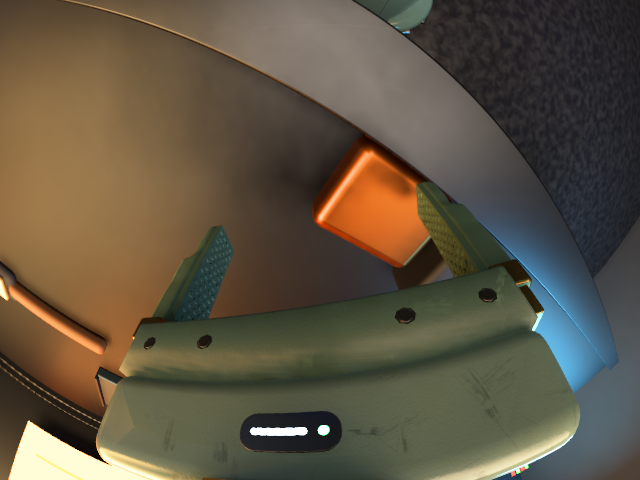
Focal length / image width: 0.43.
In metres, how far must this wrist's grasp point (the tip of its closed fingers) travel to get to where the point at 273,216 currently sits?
0.057

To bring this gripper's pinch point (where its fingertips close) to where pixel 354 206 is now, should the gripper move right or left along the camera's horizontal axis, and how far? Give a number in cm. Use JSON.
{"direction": "right", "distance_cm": 2.1}

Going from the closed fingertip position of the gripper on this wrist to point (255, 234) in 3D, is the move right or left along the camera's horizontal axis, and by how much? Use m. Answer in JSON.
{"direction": "left", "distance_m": 0.049}

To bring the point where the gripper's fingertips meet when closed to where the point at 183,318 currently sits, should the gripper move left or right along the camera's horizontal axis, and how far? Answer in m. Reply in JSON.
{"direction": "left", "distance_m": 0.055}

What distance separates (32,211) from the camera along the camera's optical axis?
0.574ft

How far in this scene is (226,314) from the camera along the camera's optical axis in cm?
25.4

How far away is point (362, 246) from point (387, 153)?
63mm

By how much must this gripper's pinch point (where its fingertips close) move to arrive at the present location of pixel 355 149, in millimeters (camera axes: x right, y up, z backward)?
(21, 41, -2)

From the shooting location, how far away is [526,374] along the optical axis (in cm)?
3.7

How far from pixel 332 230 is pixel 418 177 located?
0.063 m

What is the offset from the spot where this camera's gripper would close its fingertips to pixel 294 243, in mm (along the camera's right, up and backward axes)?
(-19, -14, -60)

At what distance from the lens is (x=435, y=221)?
4.67 inches

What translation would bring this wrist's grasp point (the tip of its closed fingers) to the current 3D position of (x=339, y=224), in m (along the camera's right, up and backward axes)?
(0.013, -0.002, -0.018)

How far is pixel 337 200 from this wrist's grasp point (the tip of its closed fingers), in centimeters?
1.9

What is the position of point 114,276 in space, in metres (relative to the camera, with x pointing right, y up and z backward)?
(-0.208, -0.037, -0.224)

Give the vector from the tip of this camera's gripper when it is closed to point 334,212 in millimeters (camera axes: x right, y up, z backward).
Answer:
(9, 5, -13)

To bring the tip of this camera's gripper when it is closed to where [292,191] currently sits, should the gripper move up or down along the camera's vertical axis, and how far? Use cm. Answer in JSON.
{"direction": "up", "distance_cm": 2.2}

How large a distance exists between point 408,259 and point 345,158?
8.3cm

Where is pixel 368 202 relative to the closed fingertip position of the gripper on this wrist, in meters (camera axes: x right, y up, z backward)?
(0.030, 0.011, -0.011)

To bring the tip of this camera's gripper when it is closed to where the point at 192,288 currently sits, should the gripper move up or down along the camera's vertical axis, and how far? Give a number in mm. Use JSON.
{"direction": "down", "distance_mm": 33}
